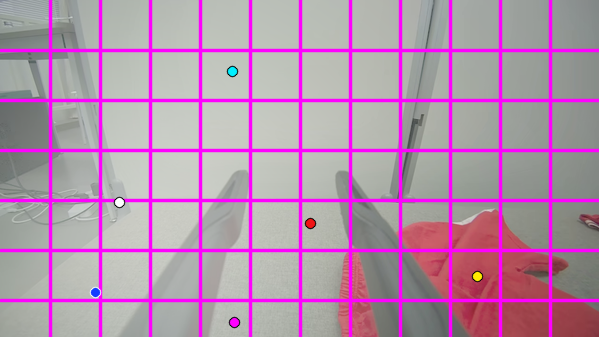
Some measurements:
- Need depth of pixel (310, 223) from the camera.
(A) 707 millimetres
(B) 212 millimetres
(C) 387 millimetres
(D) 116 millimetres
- (C) 387 millimetres
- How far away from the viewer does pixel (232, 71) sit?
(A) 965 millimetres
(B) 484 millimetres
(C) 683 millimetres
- (C) 683 millimetres
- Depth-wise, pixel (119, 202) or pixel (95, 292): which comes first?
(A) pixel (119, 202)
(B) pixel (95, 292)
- (B) pixel (95, 292)
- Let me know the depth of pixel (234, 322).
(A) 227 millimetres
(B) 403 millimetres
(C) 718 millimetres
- (A) 227 millimetres
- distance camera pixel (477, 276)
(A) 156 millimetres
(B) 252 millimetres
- (B) 252 millimetres
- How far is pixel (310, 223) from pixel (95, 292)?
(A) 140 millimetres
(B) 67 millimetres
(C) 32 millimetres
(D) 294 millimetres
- (D) 294 millimetres
